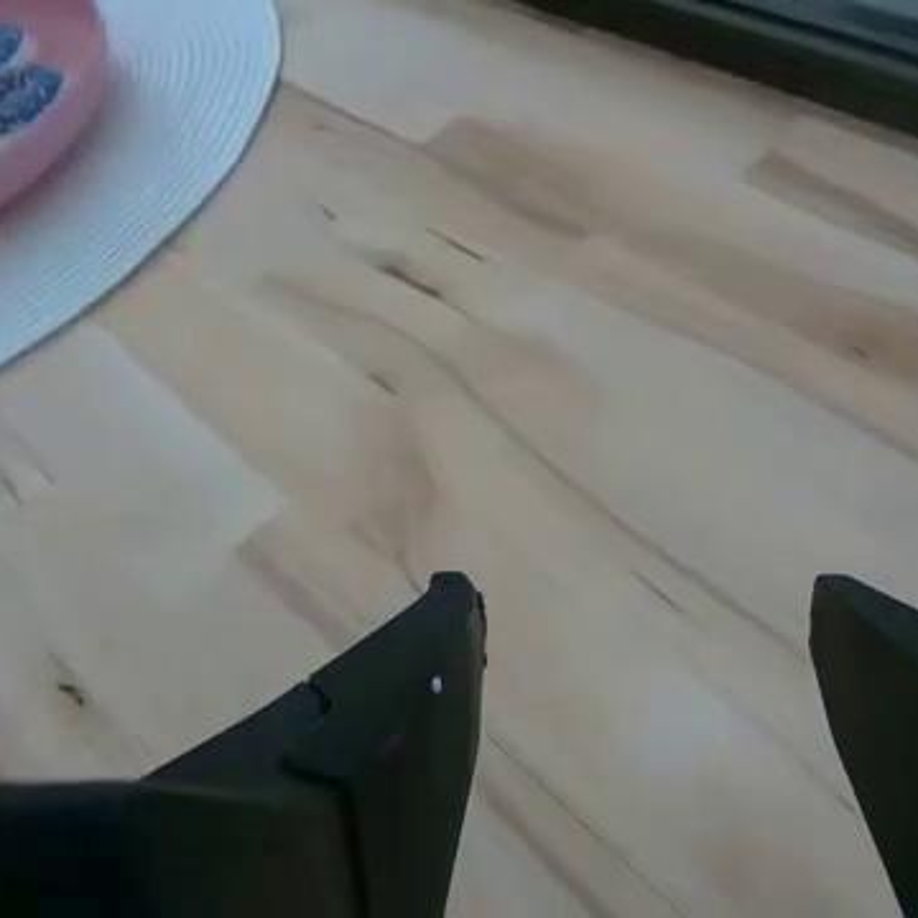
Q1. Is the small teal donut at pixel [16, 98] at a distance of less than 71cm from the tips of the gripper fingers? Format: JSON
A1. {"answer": true}

